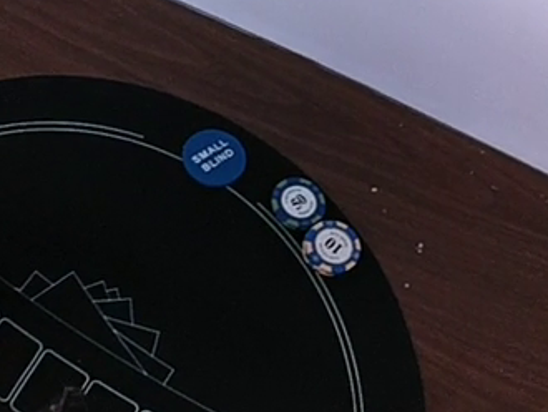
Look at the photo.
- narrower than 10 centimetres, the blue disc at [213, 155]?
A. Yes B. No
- A
